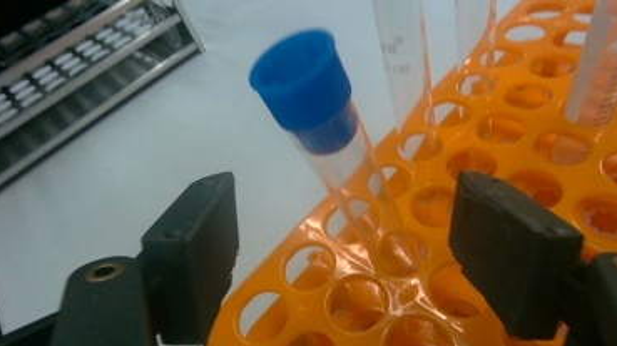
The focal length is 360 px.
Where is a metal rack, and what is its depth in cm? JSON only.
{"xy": [54, 74], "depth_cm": 30.3}
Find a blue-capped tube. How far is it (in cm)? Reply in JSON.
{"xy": [300, 84], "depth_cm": 5.7}
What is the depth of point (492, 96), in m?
0.15
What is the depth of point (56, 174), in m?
0.30
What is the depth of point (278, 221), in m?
0.21
